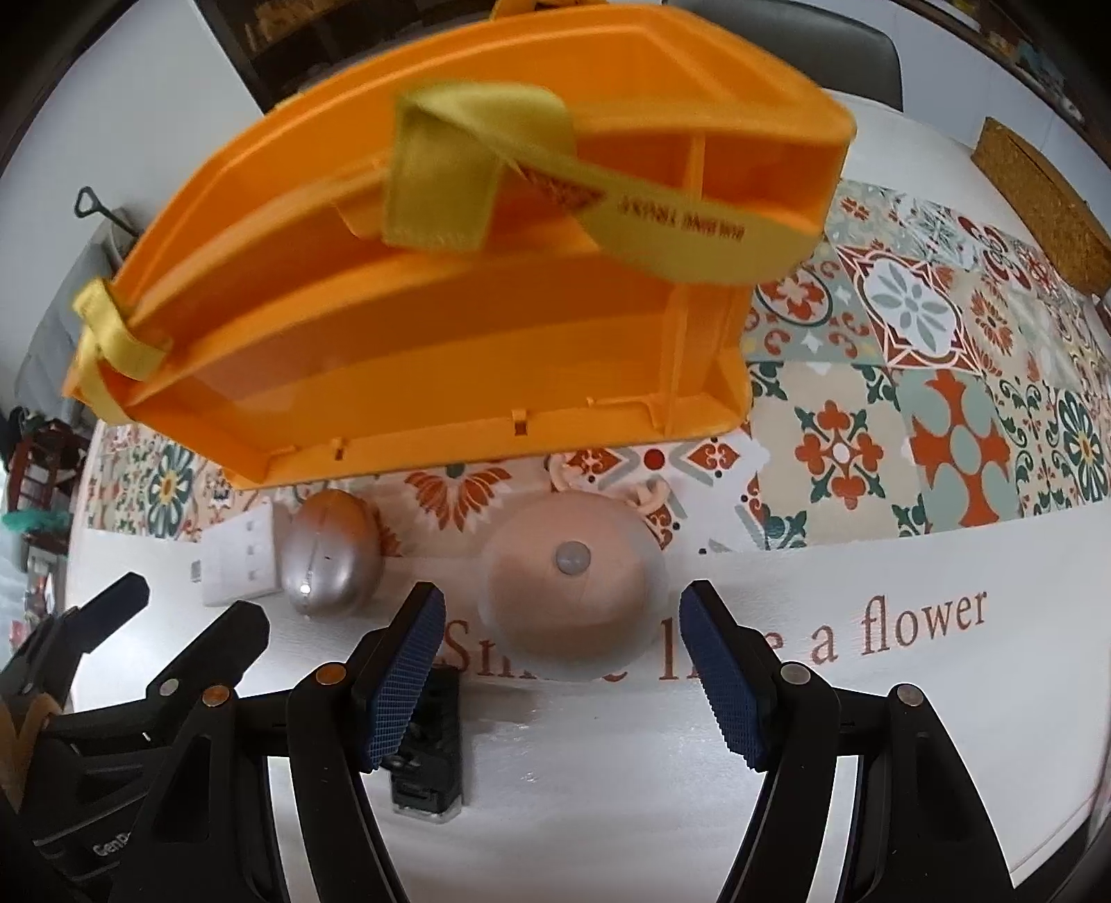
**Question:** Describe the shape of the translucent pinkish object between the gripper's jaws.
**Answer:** a round dome

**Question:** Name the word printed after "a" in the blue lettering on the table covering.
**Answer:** The lettering is reddish-brown; it says "flower".

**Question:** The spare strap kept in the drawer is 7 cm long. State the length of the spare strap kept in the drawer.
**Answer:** The spare strap is 7 cm long.

**Question:** Grasp planning: width of the pink round dome near (572,591)? I need it in mm.
**Answer:** 68 mm.

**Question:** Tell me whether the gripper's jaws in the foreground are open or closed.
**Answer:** open

